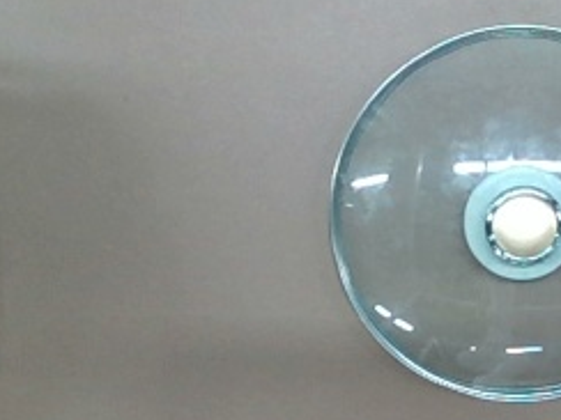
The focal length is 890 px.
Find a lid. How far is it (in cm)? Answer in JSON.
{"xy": [520, 212], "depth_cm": 51.8}
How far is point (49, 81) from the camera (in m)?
0.579
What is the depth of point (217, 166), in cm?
57.9
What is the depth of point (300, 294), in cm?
58.6
